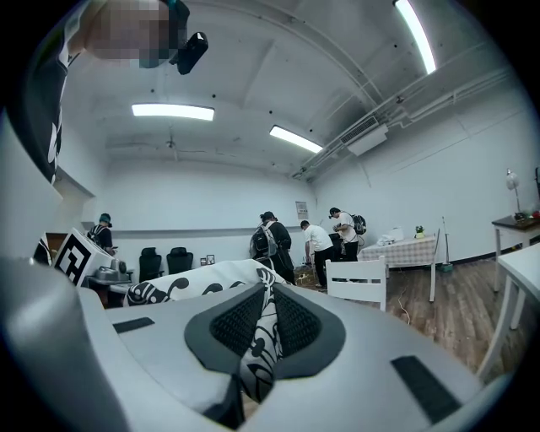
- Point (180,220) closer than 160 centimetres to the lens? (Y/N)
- N
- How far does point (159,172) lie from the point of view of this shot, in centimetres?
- The depth is 218.7 centimetres.
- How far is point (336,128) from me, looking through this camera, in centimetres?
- The depth is 257.1 centimetres.
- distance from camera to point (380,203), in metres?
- The depth is 2.474 metres.
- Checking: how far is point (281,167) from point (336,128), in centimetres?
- That's roughly 182.1 centimetres.
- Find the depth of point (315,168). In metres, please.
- Roughly 3.795 metres.
